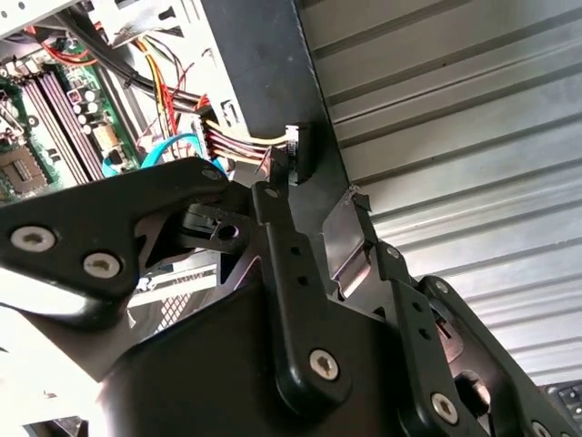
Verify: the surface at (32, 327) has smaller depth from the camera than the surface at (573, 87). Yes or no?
Yes
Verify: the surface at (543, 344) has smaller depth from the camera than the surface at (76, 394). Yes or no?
No
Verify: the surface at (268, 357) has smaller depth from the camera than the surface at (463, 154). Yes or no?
Yes
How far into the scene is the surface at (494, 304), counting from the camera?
0.375 m
